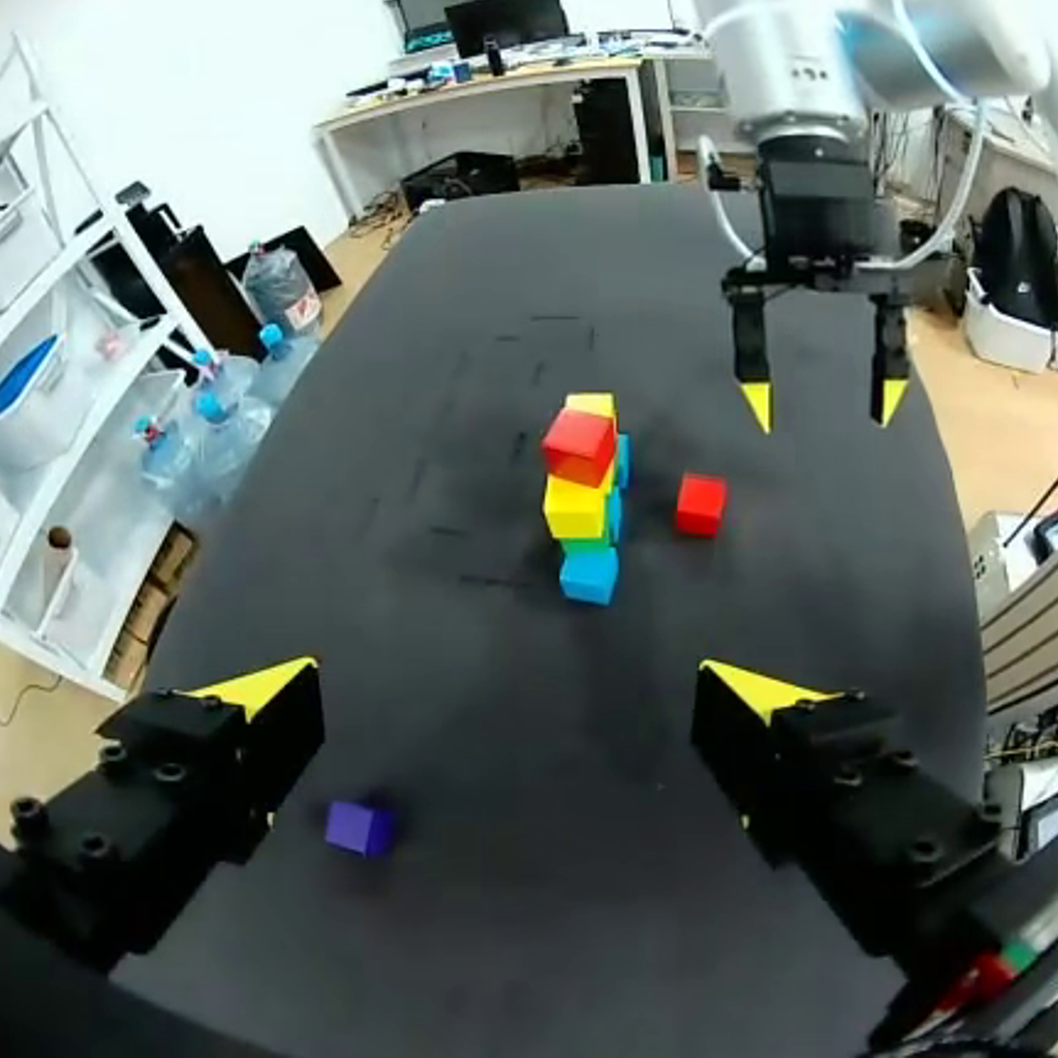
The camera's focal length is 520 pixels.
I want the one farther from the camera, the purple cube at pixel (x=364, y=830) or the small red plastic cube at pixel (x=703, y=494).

small red plastic cube

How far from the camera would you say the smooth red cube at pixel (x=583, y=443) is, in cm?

27.2

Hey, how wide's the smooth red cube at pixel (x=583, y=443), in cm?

4.1

